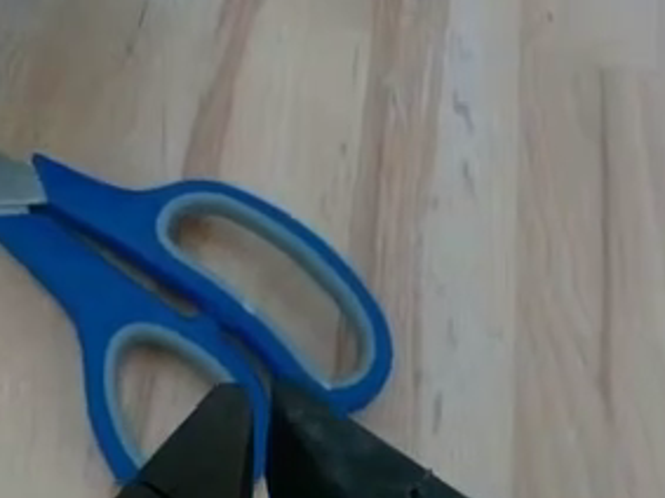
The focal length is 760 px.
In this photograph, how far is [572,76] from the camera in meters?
0.255

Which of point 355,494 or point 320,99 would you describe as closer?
point 355,494

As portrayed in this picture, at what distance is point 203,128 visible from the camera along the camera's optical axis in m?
0.212

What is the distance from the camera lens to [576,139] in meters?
0.245

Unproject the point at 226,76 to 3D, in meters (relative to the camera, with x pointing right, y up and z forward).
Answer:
(-0.031, 0.050, 0.222)

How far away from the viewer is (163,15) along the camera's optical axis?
8.86 inches

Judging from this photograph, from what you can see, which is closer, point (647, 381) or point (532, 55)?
point (647, 381)

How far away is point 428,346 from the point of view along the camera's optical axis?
0.665 feet

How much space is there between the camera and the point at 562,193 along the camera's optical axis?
0.771 feet

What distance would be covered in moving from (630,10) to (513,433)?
15.5 centimetres

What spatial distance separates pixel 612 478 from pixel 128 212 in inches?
5.40

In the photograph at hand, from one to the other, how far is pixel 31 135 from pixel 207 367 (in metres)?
0.080

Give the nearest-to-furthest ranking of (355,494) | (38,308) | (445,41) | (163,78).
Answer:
(355,494) < (38,308) < (163,78) < (445,41)

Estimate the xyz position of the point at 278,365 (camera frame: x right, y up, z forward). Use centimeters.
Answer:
(-1.3, -2.8, 18.3)

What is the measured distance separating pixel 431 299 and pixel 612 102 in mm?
95

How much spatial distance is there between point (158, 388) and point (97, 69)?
95 mm

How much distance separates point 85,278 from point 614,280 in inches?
5.67

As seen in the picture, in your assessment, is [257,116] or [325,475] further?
[257,116]

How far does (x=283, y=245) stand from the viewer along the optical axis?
0.656 ft

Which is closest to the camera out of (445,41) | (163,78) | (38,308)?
(38,308)

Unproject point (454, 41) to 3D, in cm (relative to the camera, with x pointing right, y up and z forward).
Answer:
(3.6, 6.4, 25.0)

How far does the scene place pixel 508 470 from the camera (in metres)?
0.195

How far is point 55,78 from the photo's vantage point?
0.206 meters
